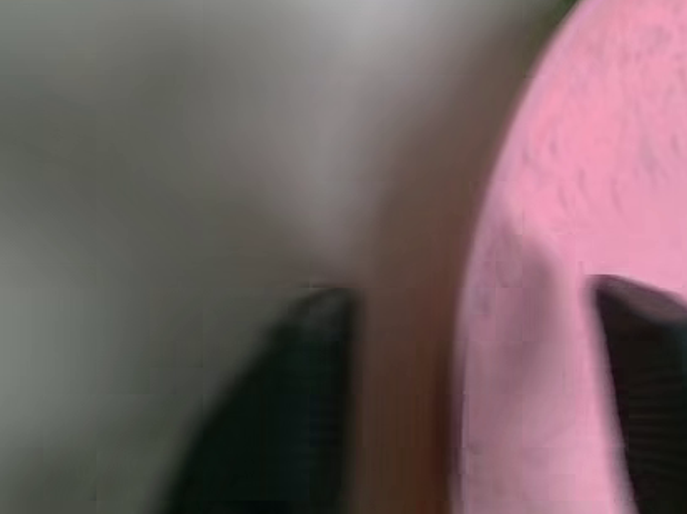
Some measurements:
> Looking at this photo, is the spot at (654, 42) or the spot at (621, 421) farther from where the picture was taken?
Options: the spot at (621, 421) | the spot at (654, 42)
the spot at (654, 42)
> Quick one: the spot at (622, 257) or the spot at (147, 65), which is farther out from the camera?
Options: the spot at (147, 65) | the spot at (622, 257)
the spot at (622, 257)
> Could you estimate how far the spot at (187, 170) is from the camera?
Options: 8 inches | 4 inches
4 inches
> The spot at (147, 363) is how far from the camera?
Options: 4 inches | 2 inches
4 inches
